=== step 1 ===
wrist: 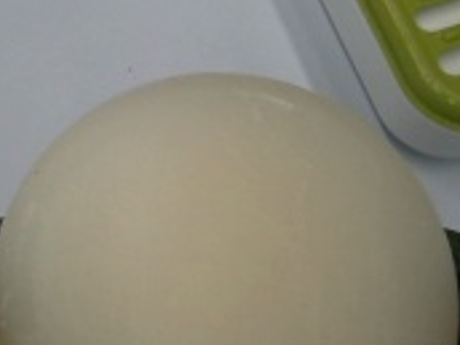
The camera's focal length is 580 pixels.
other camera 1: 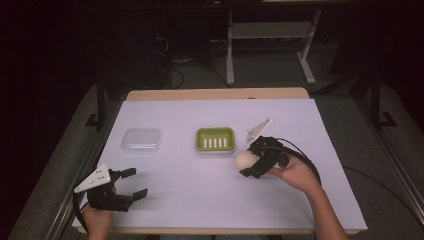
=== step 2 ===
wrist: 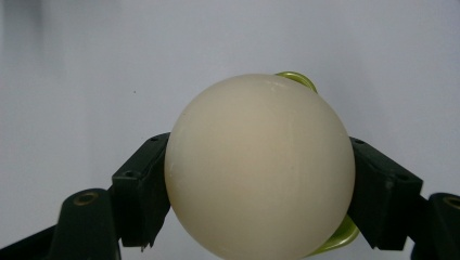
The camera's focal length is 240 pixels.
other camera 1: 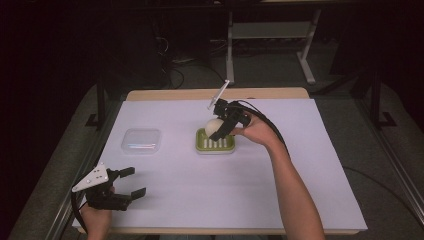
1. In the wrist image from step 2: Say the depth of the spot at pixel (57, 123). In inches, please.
8.7 inches
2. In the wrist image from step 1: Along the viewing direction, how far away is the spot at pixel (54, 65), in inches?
8.0 inches
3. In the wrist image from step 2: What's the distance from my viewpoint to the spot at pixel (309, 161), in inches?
2.8 inches
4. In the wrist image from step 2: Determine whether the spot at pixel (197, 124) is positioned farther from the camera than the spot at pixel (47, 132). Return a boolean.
false
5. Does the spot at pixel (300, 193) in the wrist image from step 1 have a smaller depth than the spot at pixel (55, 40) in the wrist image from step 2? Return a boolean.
true
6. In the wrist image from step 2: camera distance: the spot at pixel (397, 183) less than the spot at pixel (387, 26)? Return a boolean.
true
